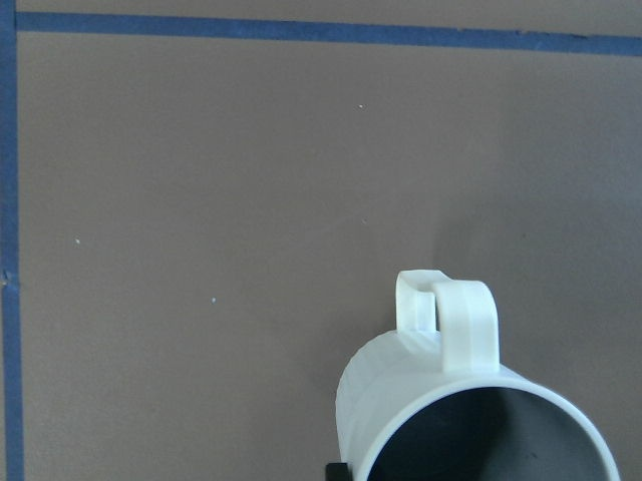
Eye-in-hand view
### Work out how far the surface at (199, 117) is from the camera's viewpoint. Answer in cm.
about 24.4 centimetres

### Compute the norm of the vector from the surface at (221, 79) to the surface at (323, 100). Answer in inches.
about 2.1 inches

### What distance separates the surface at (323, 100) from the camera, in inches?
about 9.6 inches

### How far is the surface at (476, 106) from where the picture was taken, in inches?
about 9.6 inches

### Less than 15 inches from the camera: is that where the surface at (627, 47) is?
yes

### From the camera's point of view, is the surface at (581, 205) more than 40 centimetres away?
no

